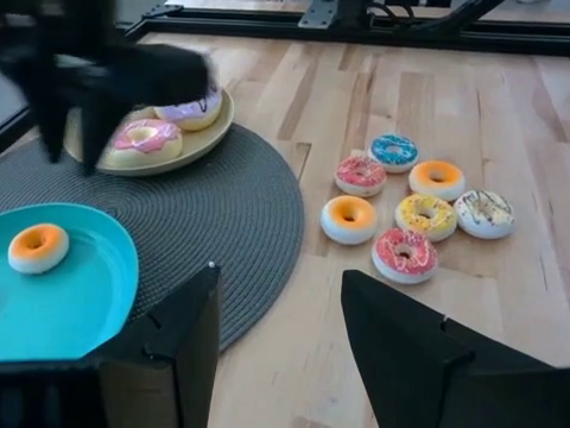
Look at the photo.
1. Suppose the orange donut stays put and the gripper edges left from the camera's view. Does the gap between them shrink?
yes
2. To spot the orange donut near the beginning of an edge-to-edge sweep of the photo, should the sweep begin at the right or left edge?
left
